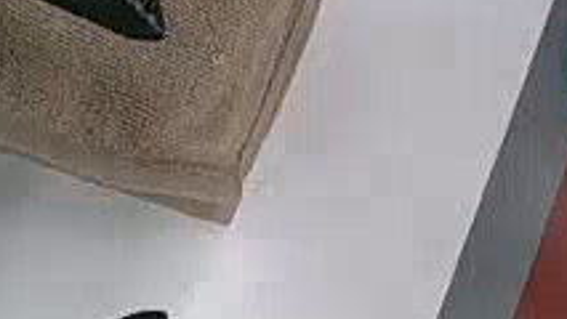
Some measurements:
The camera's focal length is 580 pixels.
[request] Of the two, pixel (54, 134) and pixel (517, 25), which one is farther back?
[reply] pixel (517, 25)
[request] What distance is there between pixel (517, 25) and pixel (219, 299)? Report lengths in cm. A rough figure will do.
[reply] roughly 25 centimeters
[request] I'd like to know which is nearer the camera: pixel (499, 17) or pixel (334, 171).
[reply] pixel (334, 171)
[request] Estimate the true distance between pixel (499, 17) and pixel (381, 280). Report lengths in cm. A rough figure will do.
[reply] roughly 18 centimeters
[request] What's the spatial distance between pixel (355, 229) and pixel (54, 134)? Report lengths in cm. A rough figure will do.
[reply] roughly 15 centimeters
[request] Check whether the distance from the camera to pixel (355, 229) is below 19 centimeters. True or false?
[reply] false
